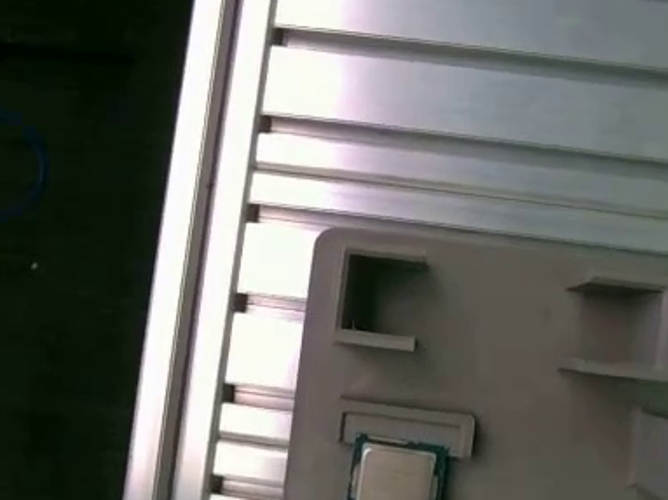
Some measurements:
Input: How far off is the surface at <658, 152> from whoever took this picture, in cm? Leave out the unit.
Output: 29.3
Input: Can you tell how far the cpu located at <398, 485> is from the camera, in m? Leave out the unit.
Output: 0.269
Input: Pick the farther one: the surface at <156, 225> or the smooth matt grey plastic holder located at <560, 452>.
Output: surface at <156, 225>
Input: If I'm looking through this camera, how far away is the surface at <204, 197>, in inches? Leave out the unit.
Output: 12.6
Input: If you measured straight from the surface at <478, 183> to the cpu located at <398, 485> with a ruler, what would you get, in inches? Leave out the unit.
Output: 5.2
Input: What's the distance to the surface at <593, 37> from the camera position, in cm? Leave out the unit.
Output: 30.2
